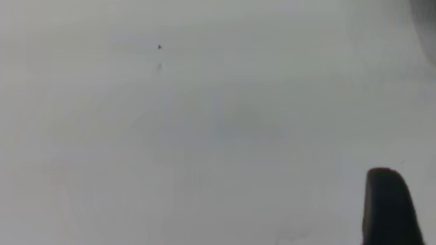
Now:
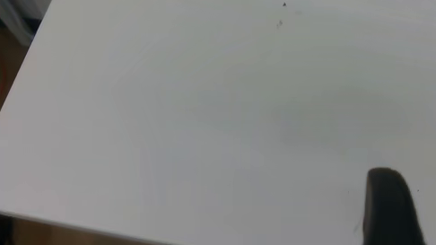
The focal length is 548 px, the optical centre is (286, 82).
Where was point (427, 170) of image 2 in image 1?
[329, 175]
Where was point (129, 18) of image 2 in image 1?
out of view
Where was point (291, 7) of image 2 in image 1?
[166, 47]
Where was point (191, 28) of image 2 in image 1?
[66, 90]
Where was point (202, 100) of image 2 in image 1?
[94, 163]
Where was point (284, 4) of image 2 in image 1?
[159, 45]
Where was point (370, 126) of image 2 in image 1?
[268, 146]
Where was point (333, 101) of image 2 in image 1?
[228, 131]
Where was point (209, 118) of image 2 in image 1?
[106, 179]
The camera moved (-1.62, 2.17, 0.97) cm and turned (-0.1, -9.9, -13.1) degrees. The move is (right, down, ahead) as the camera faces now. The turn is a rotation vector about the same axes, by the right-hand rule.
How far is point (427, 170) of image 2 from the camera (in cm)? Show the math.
Same point in image 1: (329, 175)
Lens distortion: small
Corrected for the turn = (329, 175) rotated by (0.1, 9.9, 13.1) degrees = (403, 195)
Disparity in y = 195 - 170 = 25 px
Pixels from centre = 195 - 82 = 113 px
Depth = (focal length * move down - pixels from centre * move ahead) / disparity = (548 * 2.17 - 113 * 0.97) / 25 = (1189.16 - 109.61) / 25 = 1079.55 / 25 = 43.2 cm
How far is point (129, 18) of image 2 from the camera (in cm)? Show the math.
Same point in image 1: out of view, so can't triangulate
Estimated depth ~ 49.4 cm
